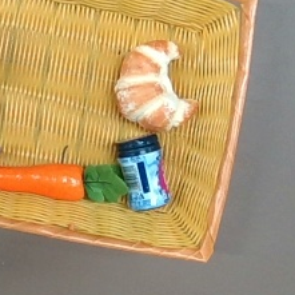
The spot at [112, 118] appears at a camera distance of 23.0 inches.
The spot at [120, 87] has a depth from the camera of 21.8 inches.
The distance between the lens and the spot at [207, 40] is 22.8 inches.
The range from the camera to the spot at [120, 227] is 21.8 inches.
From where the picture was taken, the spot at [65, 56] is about 22.6 inches away.
